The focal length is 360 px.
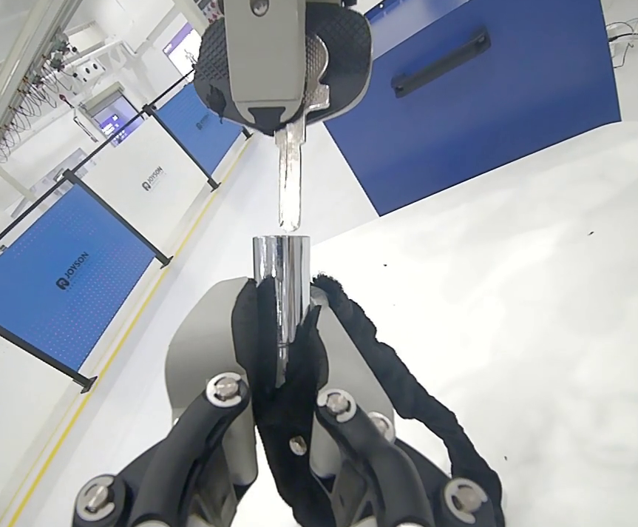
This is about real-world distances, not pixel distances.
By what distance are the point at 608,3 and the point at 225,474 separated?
3090 mm

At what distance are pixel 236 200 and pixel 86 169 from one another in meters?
1.474

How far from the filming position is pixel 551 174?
510mm

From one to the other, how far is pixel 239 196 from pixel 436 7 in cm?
324.7

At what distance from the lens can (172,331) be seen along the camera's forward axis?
2.359m

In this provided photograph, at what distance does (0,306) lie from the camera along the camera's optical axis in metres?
2.300

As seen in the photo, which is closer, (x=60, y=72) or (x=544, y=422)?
(x=544, y=422)

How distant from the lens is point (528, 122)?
0.596m

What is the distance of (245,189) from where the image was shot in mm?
3711

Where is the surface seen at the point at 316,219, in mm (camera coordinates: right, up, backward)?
(-21, 266, -2246)

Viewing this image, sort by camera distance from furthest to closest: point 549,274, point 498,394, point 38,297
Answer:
1. point 38,297
2. point 549,274
3. point 498,394

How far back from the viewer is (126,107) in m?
5.112

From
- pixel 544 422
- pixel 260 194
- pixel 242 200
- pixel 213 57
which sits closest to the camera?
pixel 213 57

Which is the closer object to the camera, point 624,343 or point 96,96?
point 624,343

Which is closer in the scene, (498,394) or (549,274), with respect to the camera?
(498,394)

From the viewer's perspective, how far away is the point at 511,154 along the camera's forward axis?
629 mm

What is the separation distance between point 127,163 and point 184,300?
188.2 centimetres

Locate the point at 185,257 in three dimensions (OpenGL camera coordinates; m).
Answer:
(-1.281, 0.060, -3.353)

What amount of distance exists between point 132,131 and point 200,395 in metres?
4.491

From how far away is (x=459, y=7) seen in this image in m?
0.528

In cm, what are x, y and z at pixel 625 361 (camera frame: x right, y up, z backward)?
(25.5, -8.0, -29.4)

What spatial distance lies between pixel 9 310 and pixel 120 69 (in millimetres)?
4201

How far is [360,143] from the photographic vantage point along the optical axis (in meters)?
0.677
